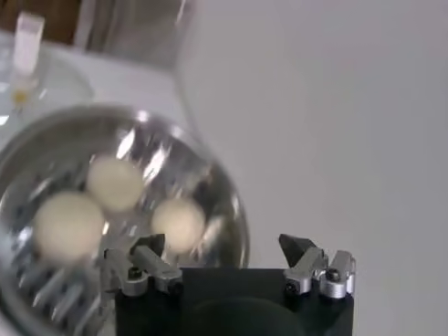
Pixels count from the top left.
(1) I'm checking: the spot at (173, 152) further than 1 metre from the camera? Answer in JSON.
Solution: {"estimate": false}
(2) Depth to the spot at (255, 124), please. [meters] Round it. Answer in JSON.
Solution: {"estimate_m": 0.68}
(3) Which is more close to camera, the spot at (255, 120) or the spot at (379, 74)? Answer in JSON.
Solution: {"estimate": "spot at (379, 74)"}
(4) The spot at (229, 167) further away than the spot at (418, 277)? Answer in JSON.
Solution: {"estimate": true}
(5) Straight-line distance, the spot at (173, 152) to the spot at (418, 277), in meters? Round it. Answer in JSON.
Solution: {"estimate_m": 0.37}
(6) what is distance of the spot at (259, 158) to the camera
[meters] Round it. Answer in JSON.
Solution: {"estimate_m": 0.66}
